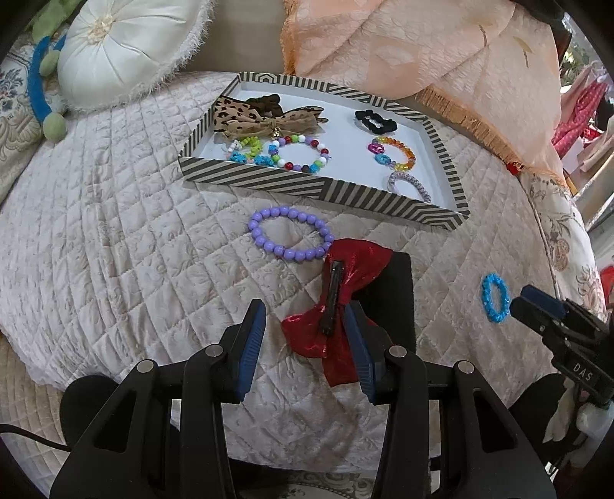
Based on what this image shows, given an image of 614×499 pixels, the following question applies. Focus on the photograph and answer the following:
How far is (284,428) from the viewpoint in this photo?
0.144 meters

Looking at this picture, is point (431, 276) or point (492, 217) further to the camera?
point (492, 217)

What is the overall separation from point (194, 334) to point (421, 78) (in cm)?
53.6

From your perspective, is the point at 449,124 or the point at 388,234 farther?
the point at 449,124

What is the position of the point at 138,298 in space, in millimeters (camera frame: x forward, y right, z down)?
(163, -140, 40)

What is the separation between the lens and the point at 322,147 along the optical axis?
0.270 m

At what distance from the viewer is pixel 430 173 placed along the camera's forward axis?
30.4 cm

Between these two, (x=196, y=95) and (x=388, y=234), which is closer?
(x=388, y=234)

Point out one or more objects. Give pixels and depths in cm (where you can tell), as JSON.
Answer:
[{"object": "peach fringed blanket", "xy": [422, 50]}, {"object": "purple bead bracelet", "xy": [290, 234]}, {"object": "black pouch", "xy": [391, 291], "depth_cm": 16.9}, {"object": "striped tray", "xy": [318, 184], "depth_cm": 21.7}, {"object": "blue bracelet", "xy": [495, 297]}, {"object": "round white cushion", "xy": [122, 46]}]

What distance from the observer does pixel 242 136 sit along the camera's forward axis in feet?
0.808

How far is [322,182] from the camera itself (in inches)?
8.39

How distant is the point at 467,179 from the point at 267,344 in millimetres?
407

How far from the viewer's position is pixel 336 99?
33.4 cm

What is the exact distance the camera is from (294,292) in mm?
192

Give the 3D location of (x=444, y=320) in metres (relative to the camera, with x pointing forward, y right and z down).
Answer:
(0.201, 0.141, 0.069)

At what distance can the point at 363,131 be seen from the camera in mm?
316

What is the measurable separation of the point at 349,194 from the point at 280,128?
129mm

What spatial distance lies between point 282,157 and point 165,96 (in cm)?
28.5
